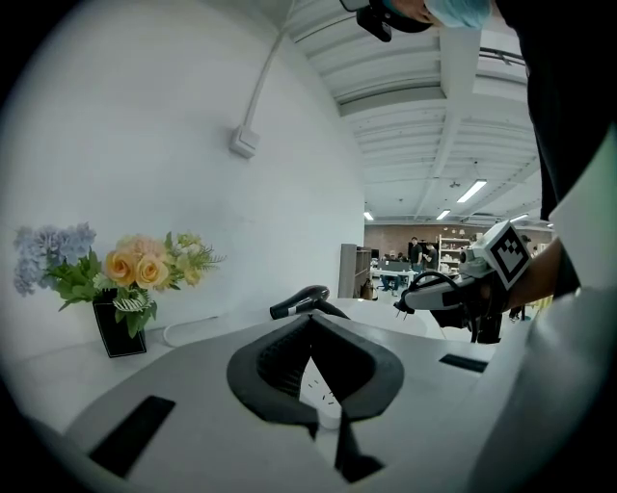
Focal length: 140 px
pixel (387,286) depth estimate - 148.5 in
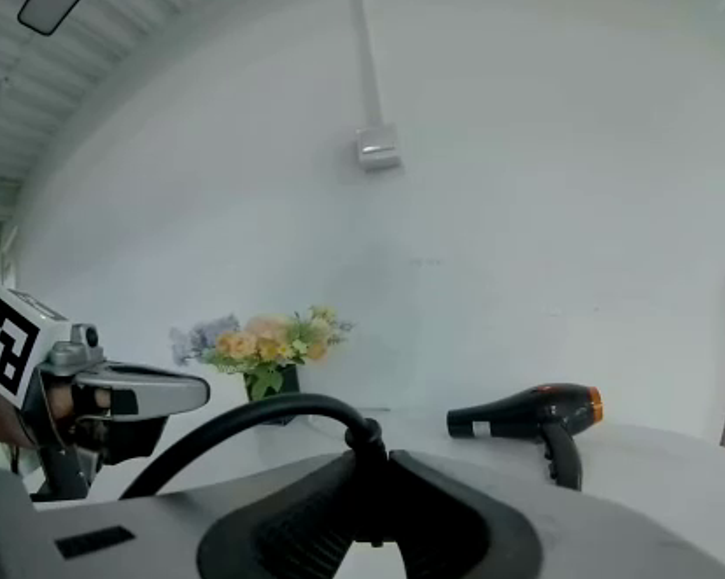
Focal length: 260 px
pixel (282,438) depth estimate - 18.1 in
